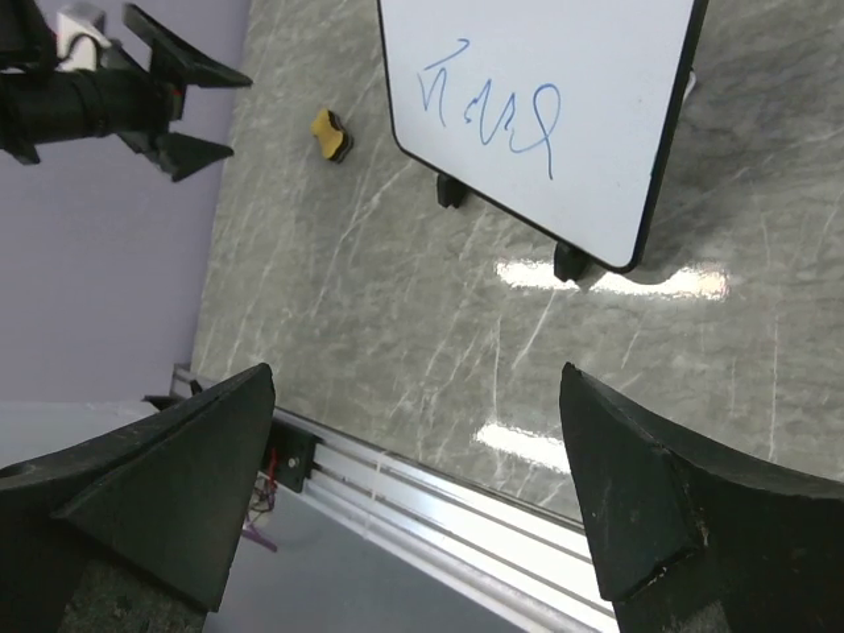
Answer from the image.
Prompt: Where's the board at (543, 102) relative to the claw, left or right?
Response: right

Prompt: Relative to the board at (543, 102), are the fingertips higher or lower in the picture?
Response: lower

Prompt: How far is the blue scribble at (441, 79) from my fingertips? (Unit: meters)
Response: approx. 0.353 meters

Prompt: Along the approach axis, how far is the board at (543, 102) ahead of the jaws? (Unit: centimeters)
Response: approx. 25.5 centimeters

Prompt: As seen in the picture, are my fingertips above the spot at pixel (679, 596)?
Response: yes

